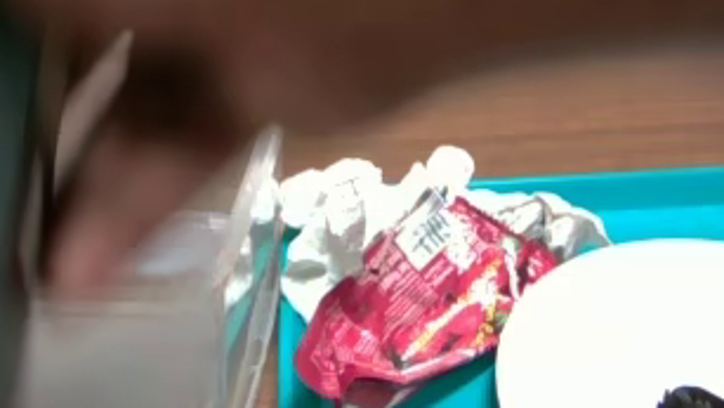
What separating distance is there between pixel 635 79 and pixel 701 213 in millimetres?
169

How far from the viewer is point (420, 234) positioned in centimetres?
34.9

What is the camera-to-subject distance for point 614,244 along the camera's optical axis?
0.358 meters

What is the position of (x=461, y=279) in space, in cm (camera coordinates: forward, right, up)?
(34.1, 4.2, -3.2)

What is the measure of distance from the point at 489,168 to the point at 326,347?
205 millimetres

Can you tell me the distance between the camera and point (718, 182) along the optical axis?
0.419 m

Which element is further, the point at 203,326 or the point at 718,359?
the point at 718,359

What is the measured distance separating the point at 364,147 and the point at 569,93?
158 mm

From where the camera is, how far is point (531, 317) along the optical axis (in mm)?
323

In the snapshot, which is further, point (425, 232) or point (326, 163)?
point (326, 163)

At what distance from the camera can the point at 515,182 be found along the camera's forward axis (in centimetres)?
41.3

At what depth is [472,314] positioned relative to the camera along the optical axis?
1.080 feet

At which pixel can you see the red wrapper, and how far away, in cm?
[418,298], 33.0 cm

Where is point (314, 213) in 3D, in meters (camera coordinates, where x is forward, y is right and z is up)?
(0.357, -0.023, -0.004)

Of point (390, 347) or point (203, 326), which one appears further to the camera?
point (390, 347)

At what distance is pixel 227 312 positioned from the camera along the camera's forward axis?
23.6cm

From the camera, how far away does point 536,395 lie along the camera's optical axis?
0.985ft

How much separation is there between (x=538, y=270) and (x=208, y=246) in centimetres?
17.1
